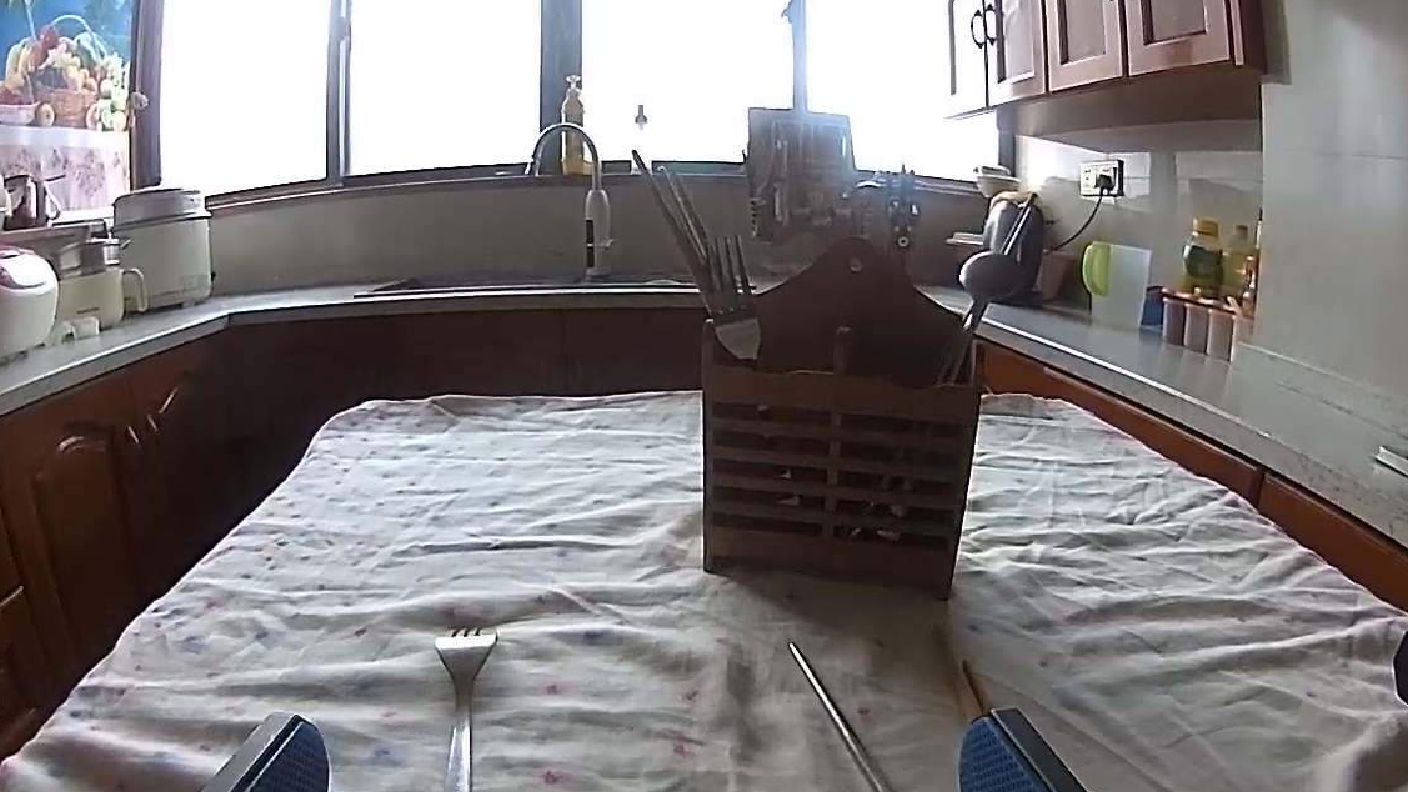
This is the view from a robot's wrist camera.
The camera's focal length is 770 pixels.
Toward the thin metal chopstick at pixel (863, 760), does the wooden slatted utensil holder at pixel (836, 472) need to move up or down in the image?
down

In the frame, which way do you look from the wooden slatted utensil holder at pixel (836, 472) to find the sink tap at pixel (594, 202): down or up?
up

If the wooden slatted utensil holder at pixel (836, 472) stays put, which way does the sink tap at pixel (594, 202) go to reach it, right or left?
right

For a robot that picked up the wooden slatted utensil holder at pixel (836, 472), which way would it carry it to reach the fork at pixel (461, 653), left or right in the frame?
left

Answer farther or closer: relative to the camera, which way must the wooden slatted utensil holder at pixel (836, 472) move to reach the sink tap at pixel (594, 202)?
farther

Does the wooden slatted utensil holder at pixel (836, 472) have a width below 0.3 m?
yes

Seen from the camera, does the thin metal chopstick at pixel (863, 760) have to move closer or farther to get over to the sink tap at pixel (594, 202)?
farther

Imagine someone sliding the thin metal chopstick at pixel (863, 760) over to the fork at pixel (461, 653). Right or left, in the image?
left

